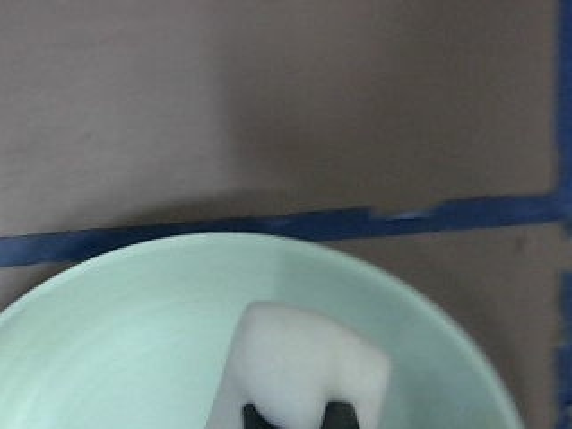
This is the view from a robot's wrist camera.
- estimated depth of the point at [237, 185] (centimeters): 26.5
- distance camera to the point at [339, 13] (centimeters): 25.2
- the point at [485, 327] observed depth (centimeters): 27.9
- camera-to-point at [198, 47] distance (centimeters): 25.3
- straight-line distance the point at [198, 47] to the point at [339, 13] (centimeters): 4.5
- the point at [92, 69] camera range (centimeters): 25.4
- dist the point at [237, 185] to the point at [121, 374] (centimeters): 7.2
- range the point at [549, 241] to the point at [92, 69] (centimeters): 15.5
